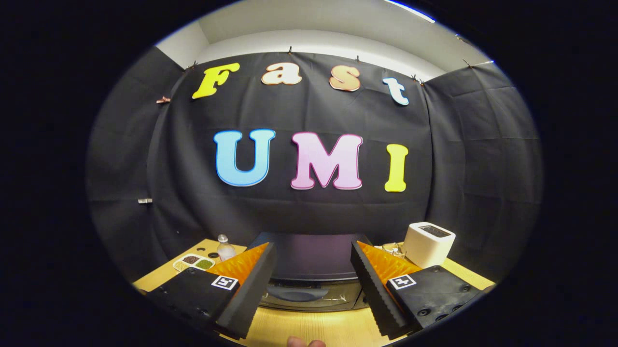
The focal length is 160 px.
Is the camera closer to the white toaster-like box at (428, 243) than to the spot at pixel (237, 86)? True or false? true
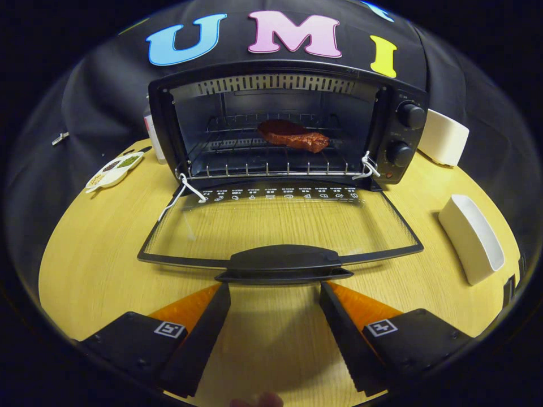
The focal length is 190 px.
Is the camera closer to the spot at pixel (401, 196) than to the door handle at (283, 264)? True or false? false
